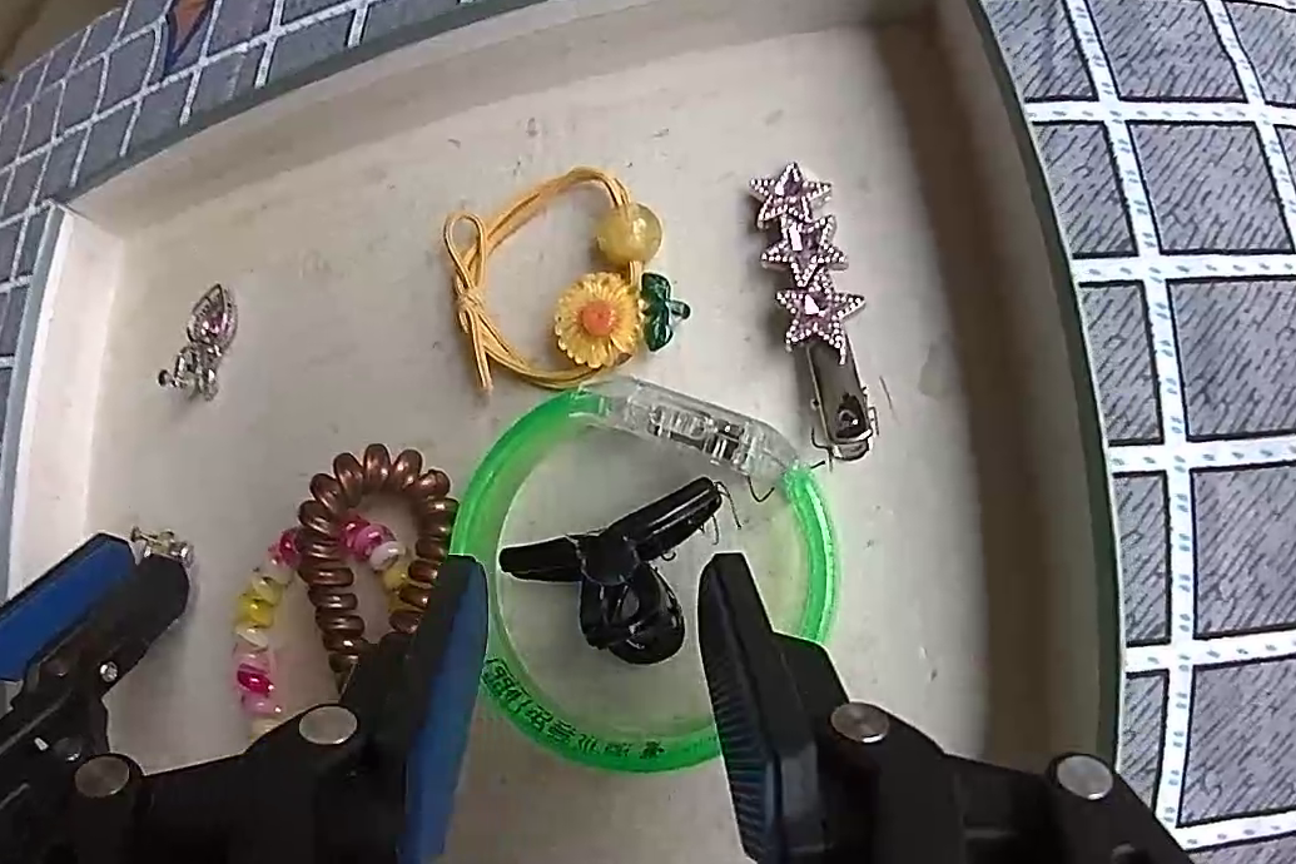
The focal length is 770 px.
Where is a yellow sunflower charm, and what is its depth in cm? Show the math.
Location: (597, 319)
Endpoints: (555, 339), (638, 301)
Size in the image = √((638 - 555)² + (339 - 301)²) = 91 px
Actual size ≈ 1.9 cm
Depth = focal length × actual size / size in the image = 770 × 1.9 / 91 = 16.1 cm
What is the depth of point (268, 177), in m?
0.223
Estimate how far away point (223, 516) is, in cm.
19.6
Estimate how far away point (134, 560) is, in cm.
19.5
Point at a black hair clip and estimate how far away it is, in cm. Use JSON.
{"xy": [632, 619], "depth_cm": 13.7}
